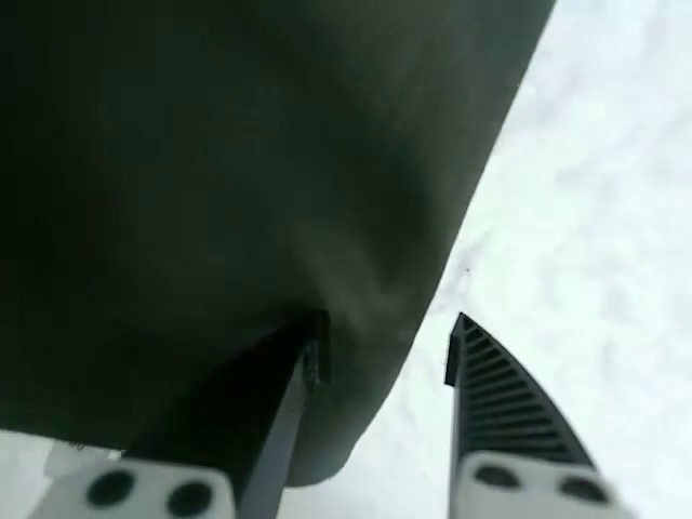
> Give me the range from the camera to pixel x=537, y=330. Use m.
0.15 meters
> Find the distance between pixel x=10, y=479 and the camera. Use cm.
19 centimeters
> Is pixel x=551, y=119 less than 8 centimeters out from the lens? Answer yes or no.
no
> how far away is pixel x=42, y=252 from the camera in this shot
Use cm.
13 centimeters
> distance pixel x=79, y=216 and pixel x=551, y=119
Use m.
0.12 meters
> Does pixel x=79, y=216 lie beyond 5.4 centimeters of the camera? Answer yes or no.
yes
